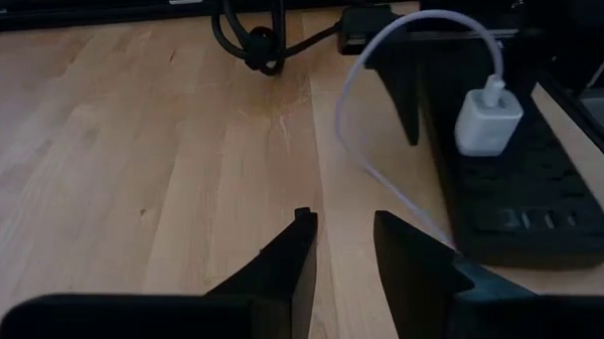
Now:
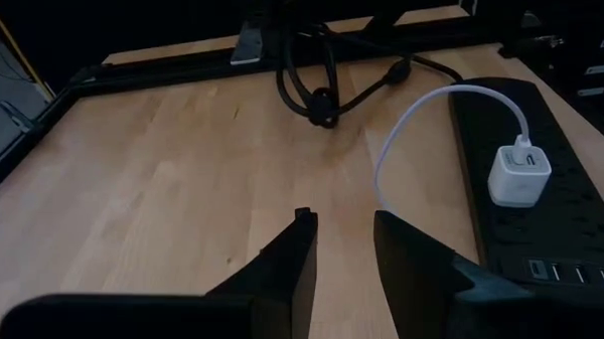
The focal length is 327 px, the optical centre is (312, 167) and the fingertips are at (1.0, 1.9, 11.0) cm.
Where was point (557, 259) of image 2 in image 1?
[527, 207]
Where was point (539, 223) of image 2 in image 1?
[507, 172]
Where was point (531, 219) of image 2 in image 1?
[498, 168]
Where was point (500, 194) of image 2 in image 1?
[468, 142]
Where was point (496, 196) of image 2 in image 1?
[463, 145]
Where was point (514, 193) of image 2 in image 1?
[483, 140]
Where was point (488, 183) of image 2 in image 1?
[455, 131]
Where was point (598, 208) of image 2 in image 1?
[562, 155]
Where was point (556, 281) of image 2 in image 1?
[526, 229]
